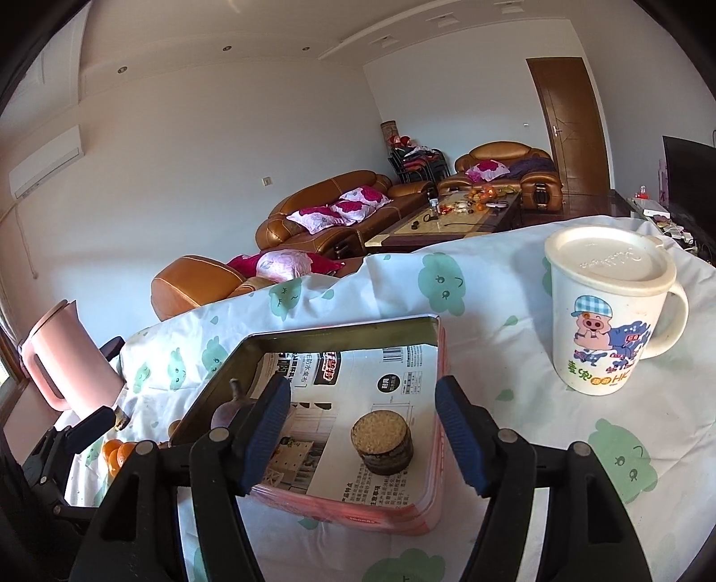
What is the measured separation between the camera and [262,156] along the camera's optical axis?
2501mm

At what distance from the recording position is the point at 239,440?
0.070 m

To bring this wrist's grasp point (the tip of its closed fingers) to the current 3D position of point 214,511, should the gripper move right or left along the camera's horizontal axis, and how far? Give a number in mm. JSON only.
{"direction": "left", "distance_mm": 34}

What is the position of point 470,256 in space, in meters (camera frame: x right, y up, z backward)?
(0.105, 0.050, -0.247)

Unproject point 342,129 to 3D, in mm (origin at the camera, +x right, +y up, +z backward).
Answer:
(-260, 2505, -3265)

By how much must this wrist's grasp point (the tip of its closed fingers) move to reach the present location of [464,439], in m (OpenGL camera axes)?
(0.032, -0.005, 0.053)

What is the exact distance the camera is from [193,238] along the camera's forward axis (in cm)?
210.2

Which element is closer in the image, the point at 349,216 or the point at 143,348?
the point at 143,348

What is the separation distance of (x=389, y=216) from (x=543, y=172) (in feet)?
6.205

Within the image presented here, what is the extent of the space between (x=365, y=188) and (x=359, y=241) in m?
1.103

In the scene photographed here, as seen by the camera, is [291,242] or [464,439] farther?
[291,242]

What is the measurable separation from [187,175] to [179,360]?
8.079 feet

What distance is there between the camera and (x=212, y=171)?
6.981 feet

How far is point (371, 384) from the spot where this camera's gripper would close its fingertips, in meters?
0.102

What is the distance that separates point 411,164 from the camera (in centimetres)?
351.2

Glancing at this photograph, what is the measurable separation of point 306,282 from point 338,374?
123 mm

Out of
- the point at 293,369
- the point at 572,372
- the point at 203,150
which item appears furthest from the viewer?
the point at 203,150

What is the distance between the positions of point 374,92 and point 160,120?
3455mm

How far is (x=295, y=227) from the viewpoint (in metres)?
2.415

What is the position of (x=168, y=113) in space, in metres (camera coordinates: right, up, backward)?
(-1.834, 1.854, -1.608)

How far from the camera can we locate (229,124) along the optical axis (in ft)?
6.981

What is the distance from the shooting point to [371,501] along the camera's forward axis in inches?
5.41

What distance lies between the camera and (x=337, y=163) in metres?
3.267

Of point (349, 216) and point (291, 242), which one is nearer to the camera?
point (291, 242)

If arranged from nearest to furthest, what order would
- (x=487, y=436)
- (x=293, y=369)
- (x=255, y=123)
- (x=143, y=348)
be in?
(x=487, y=436)
(x=293, y=369)
(x=143, y=348)
(x=255, y=123)

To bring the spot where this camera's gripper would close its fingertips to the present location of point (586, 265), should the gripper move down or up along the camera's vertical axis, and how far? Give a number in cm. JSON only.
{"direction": "up", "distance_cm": 6.2}

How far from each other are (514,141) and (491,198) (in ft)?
7.618
